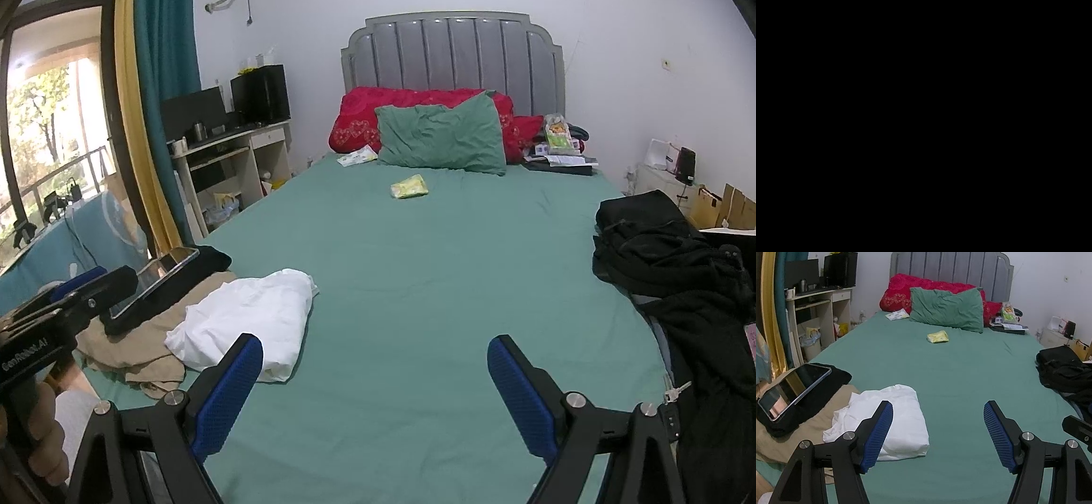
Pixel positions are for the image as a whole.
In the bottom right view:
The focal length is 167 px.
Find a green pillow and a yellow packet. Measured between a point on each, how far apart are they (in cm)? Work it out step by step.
Green pillow: at (949, 309), depth ≈ 128.2 cm
Yellow packet: at (938, 337), depth ≈ 98.4 cm
Gap across the image ≈ 27.5 cm
Depth gap = 128.2 − 98.4 = 29.8 cm
Distance = √(gap across the image² + depth gap²) = √(27.5² + 29.8²) = 40.5 cm
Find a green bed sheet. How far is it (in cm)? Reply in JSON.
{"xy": [956, 371], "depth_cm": 69.9}
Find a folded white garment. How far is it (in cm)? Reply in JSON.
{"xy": [906, 420], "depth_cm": 36.6}
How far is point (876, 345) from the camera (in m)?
0.85
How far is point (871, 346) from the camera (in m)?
0.83
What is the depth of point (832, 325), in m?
1.56
